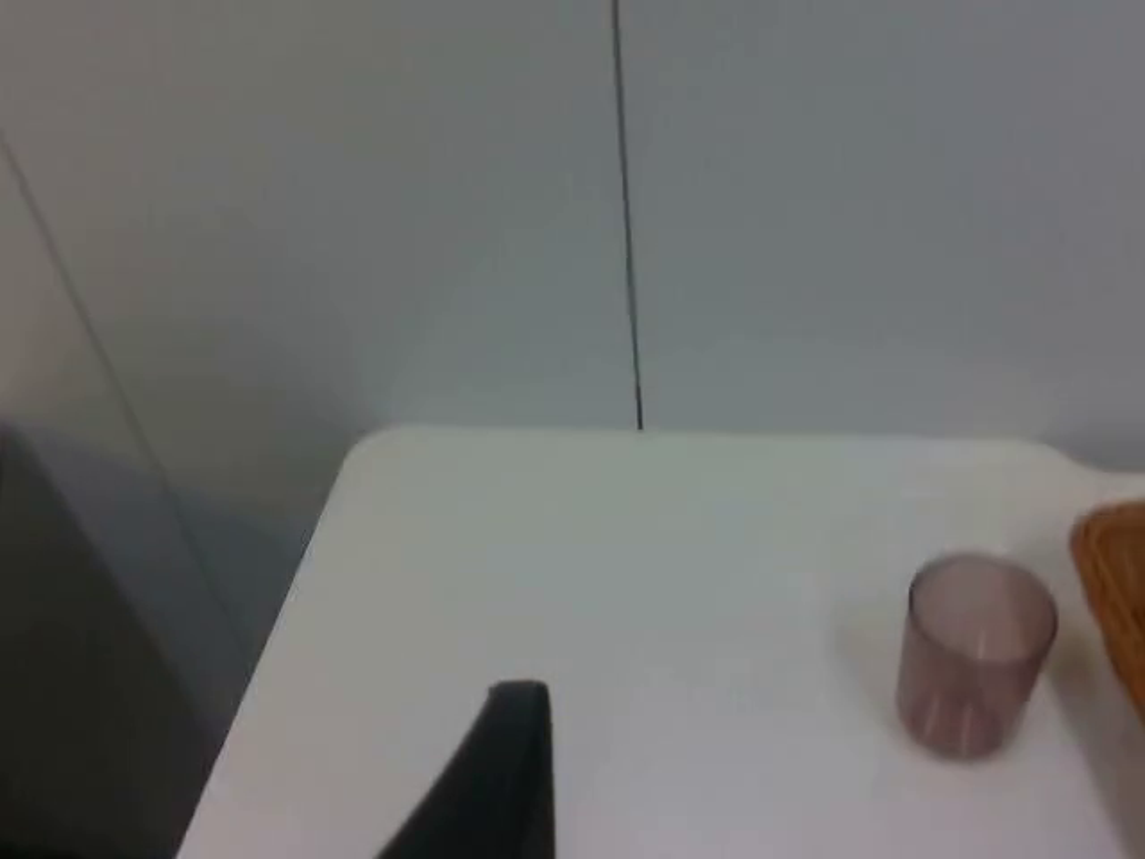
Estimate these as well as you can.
length of the cup:
0.11 metres
the cup located at (979, 634)–the basket located at (1106, 541) distance:
0.10 metres
the basket distance from viewpoint:
0.60 metres
